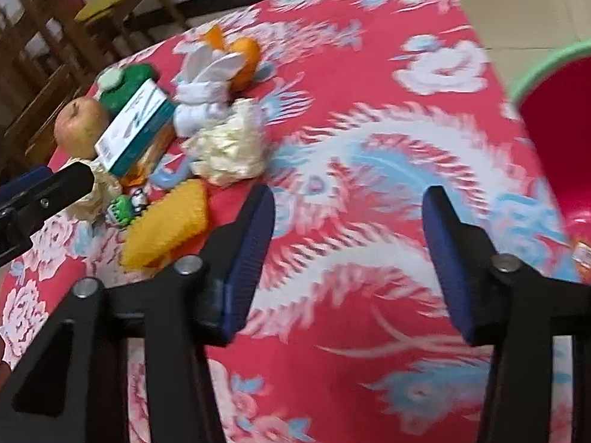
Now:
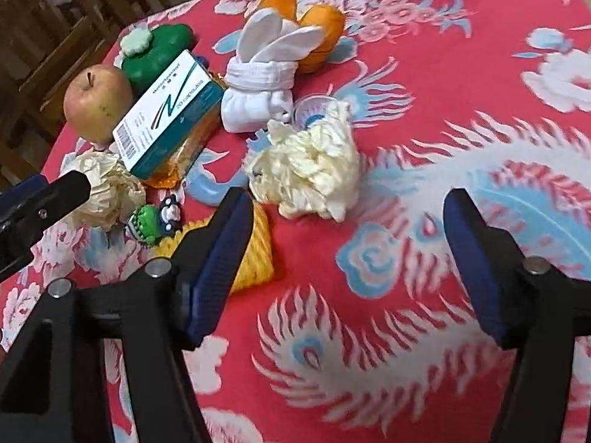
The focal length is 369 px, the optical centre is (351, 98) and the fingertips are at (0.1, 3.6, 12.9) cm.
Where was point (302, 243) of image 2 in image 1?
[229, 205]
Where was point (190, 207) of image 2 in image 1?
[153, 194]
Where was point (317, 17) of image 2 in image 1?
[239, 46]
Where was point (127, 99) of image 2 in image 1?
[105, 122]
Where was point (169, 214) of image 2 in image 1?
[138, 200]
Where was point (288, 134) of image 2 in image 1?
[215, 126]
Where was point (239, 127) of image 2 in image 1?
[188, 131]
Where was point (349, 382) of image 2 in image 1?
[259, 301]
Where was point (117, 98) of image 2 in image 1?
[97, 122]
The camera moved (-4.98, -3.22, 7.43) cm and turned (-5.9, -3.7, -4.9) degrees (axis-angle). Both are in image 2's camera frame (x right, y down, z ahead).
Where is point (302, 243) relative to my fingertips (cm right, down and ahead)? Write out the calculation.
In image 1: (229, 205)
Lens distortion: small
Corrected for the turn = (229, 205) rotated by (5.9, 3.7, 4.9) degrees = (251, 154)
Shift in y = 154 - 243 = -89 px
Pixels from centre = 154 - 98 = 56 px
Depth = (focal length × move down - pixels from centre × move ahead) / shift = (369 × (-3.22) - 56 × 7.43) / (-89) = (-1188.18 - 416.08) / (-89) = -1604.26 / (-89) = 18.0 cm
Right of the camera ≈ -2.5 cm
Down from the camera ≈ 7.6 cm
From the fingertips = (right, down, depth) - fingertips = (-2.5, 7.6, 18.0) - (0.1, 3.6, 12.9) = (-2.6, 4.0, 5.1) cm
Is that point where the fingertips would close? no
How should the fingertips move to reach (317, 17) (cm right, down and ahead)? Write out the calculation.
In image 1: (239, 46)
Lens distortion: too large to triangulate
Depth ≈ 23.9 cm
Right of the camera = (x - centre x) × depth / focal length = (317 - 351) × 23.9 / 369 = -2.2 cm
Down from the camera = (y - centre y) × depth / focal length = (17 - 98) × 23.9 / 369 = -5.2 cm
From the fingertips = (right, down, depth) - fingertips = (-2.2, -5.2, 23.9) - (0.1, 3.6, 12.9) = (-2.3, -8.8, 11.0) cm
Is that point where the fingertips would close? no
